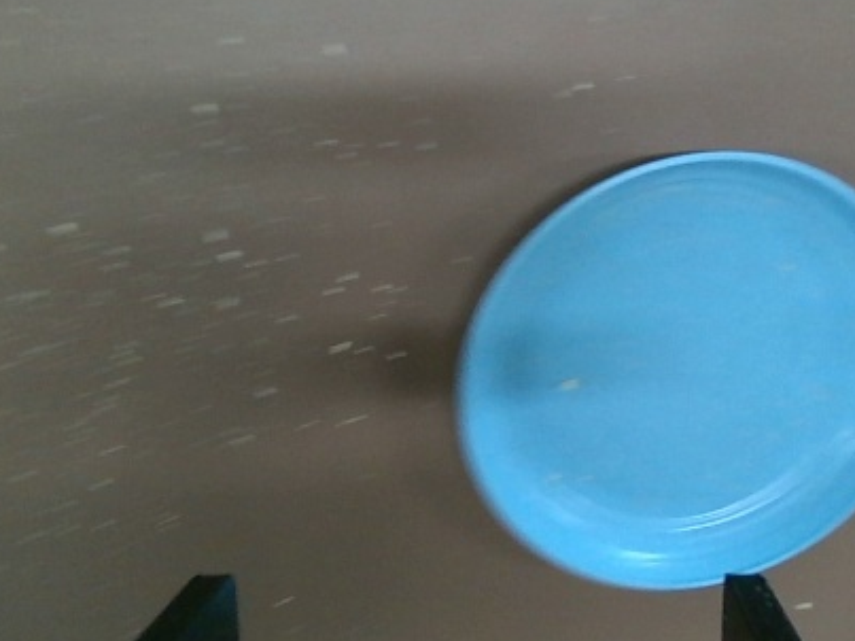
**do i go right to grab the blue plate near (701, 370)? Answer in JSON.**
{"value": true}

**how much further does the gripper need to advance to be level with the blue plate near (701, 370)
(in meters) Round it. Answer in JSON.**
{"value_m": 0.19}

